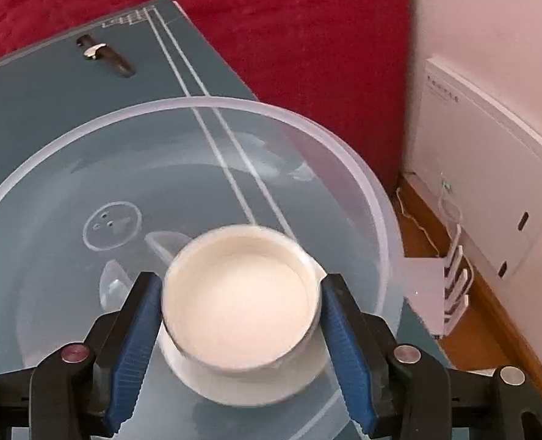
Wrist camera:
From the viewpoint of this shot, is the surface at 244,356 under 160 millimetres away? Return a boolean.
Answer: True
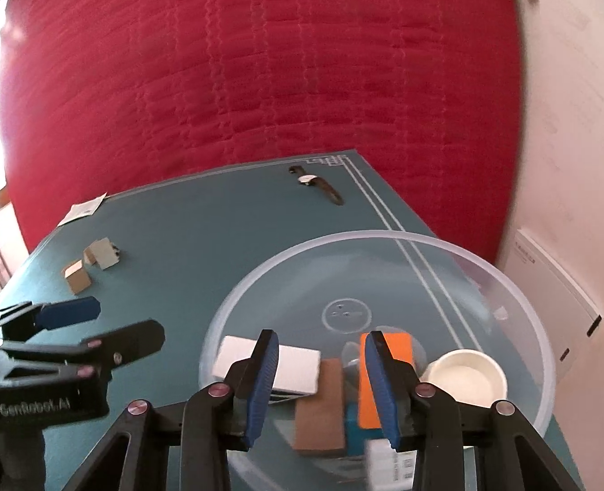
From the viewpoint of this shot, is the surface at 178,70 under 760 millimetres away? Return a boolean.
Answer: True
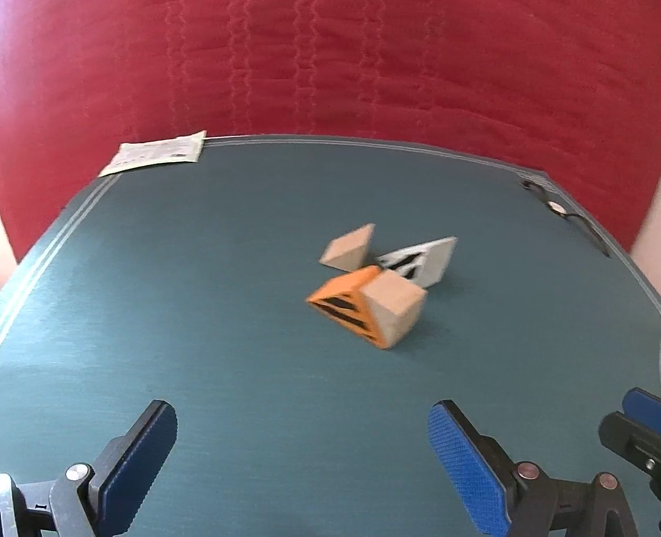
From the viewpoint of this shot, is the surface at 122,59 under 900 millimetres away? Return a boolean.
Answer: True
